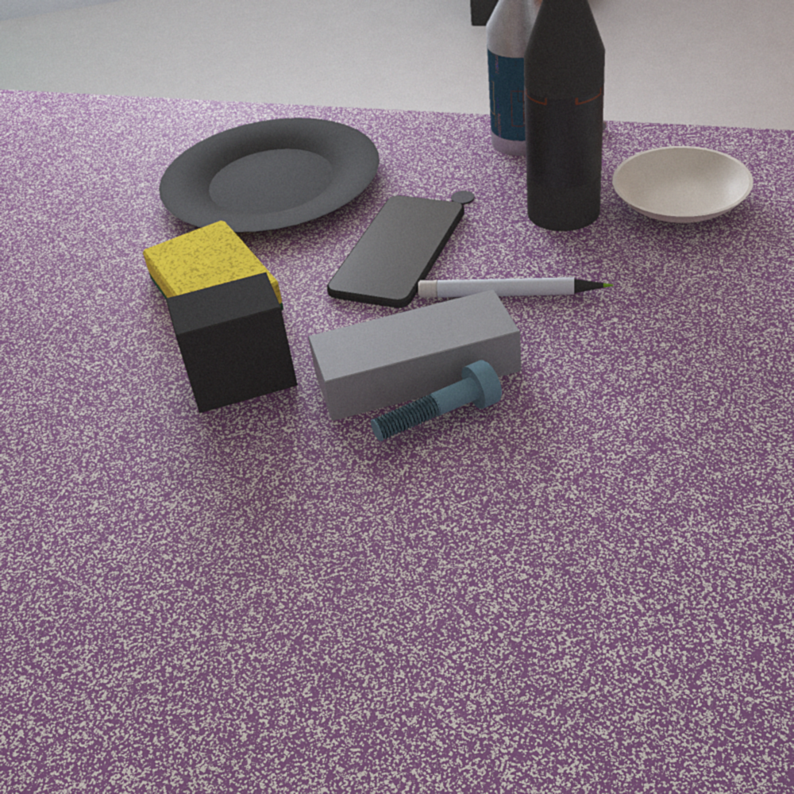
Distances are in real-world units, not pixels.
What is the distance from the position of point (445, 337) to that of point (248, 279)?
0.465 feet

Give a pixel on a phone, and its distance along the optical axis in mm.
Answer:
(396,252), 838 mm

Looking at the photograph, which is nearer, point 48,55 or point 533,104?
point 533,104

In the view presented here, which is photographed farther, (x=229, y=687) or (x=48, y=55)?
(x=48, y=55)

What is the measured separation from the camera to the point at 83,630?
1.963ft

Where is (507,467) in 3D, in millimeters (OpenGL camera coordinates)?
(70, -44, -660)

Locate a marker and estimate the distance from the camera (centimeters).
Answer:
(507, 287), 78.4 centimeters

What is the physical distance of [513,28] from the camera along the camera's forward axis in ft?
2.871

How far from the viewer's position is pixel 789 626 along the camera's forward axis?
0.553 m

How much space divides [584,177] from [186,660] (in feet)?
1.568

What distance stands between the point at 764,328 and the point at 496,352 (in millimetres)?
192

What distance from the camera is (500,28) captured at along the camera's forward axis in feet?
2.890

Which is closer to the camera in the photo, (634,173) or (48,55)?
(634,173)

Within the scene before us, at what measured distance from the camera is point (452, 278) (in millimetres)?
818

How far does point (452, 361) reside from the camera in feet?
2.310

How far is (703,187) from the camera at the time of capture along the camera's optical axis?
0.871m

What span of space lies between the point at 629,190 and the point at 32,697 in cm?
59.4

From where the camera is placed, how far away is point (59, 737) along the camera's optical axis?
0.548 m

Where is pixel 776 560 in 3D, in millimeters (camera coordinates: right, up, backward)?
(212, -91, -586)
